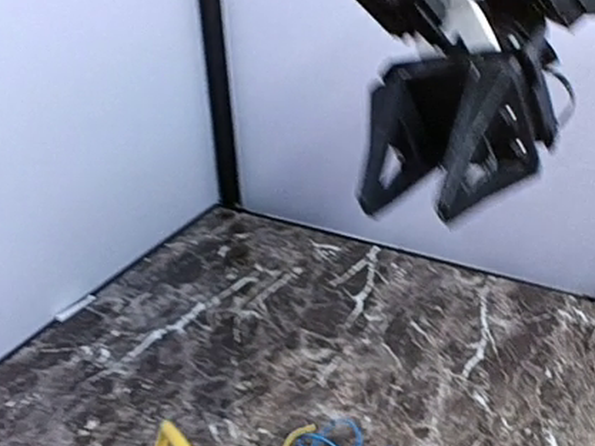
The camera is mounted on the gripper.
Ranking pixel (316, 118) and pixel (301, 362) by distance from the camera, which comes out farther?
A. pixel (316, 118) B. pixel (301, 362)
-> A. pixel (316, 118)
Tell me if pixel (161, 89) is farther away than pixel (236, 354).
A. No B. Yes
-> B. Yes
How far from the camera would you say pixel (374, 0) is?
A. 13.3 cm B. 22.9 cm
-> B. 22.9 cm
